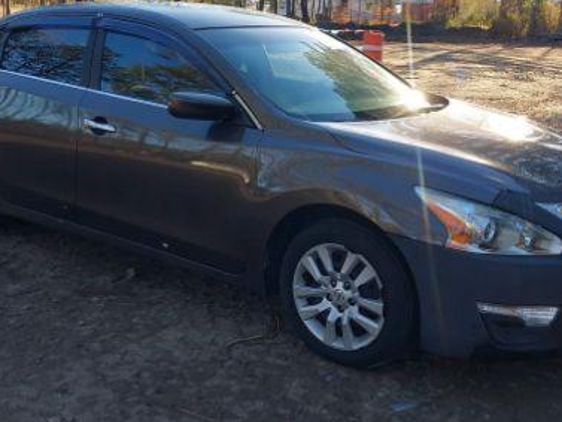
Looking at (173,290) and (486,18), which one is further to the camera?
(486,18)

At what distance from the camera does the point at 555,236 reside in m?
3.07

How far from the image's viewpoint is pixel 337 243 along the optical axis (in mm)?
3374

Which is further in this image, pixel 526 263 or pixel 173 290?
pixel 173 290

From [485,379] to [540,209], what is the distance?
34.5 inches

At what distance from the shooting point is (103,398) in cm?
319

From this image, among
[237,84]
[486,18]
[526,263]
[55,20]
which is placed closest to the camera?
[526,263]

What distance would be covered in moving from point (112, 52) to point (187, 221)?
118 centimetres

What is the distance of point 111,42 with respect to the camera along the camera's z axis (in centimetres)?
431

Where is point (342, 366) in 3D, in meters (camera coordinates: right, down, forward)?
(0.29, 0.73, 3.49)

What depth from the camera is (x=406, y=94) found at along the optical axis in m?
4.46

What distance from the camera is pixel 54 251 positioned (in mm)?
4904

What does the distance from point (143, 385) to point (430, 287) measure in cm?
134

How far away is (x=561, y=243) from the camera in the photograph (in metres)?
3.07

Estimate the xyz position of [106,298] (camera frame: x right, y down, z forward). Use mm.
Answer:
(-995, 500, 4198)

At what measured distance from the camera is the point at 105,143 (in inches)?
163

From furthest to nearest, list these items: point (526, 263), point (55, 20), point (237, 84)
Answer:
1. point (55, 20)
2. point (237, 84)
3. point (526, 263)

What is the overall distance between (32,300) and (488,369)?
2.47 metres

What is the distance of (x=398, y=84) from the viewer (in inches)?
182

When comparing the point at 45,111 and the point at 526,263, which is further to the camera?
the point at 45,111

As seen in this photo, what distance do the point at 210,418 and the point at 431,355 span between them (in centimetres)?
115

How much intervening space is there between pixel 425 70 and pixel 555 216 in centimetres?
1467

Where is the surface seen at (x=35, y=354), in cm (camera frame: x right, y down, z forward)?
(-118, 69, 355)
